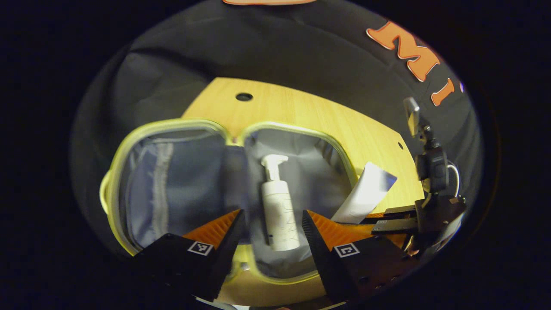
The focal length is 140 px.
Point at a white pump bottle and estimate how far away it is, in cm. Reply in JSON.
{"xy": [278, 212], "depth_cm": 19.2}
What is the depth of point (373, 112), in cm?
53.7
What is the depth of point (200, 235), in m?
0.079
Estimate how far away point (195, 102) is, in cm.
32.0
